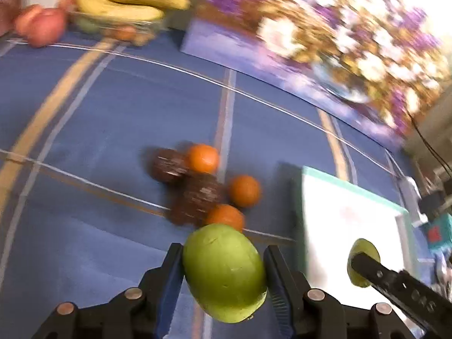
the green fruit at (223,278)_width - 3.7 centimeters
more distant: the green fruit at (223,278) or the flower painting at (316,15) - the flower painting
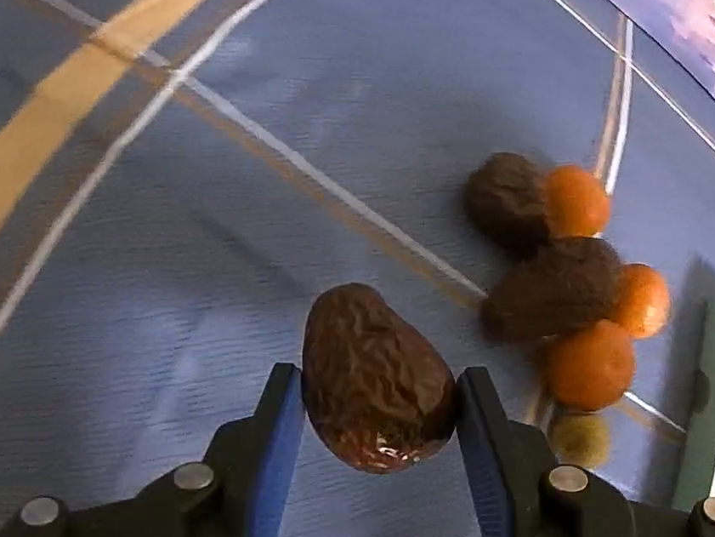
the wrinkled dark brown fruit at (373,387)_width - 4.2 centimeters
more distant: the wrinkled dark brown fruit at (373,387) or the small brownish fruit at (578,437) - the small brownish fruit
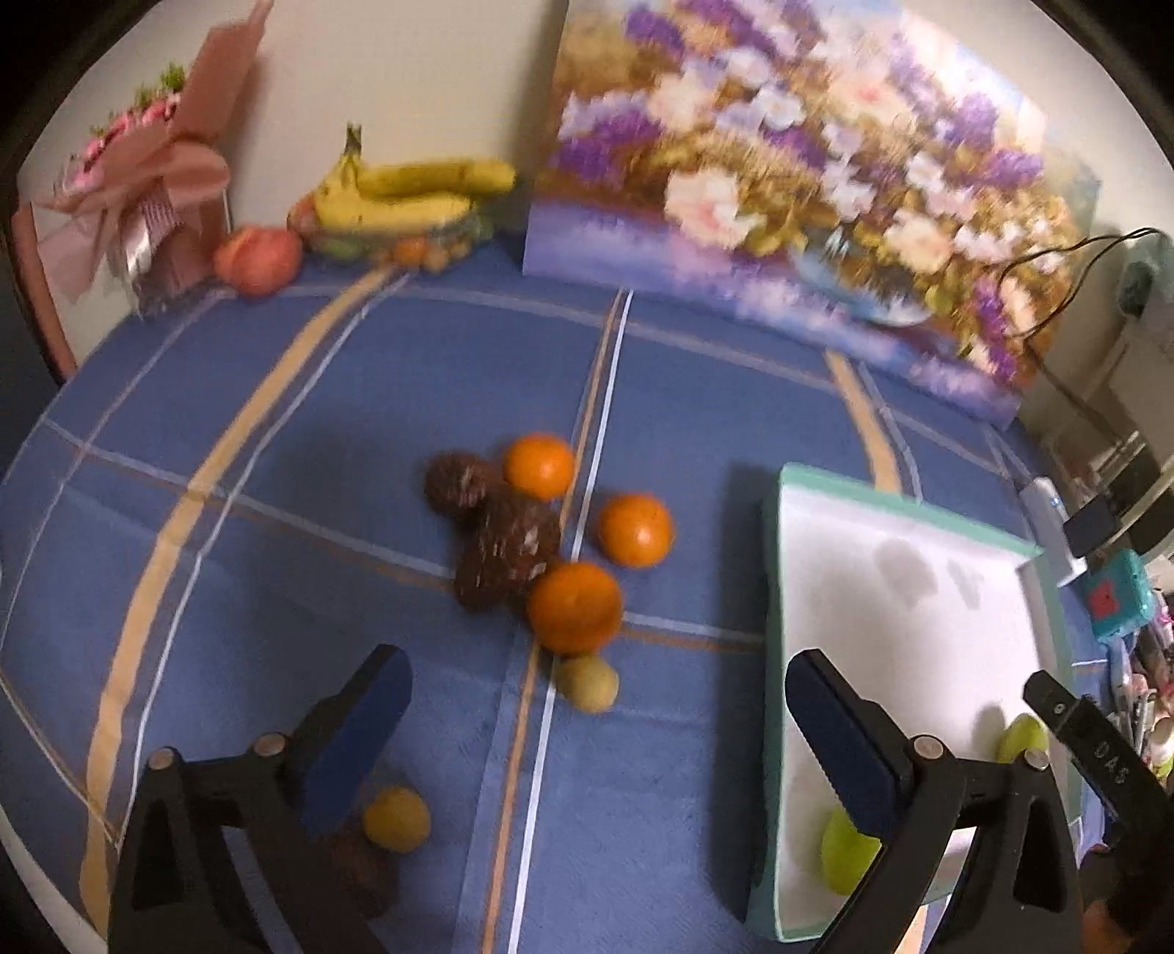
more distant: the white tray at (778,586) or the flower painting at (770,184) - the flower painting
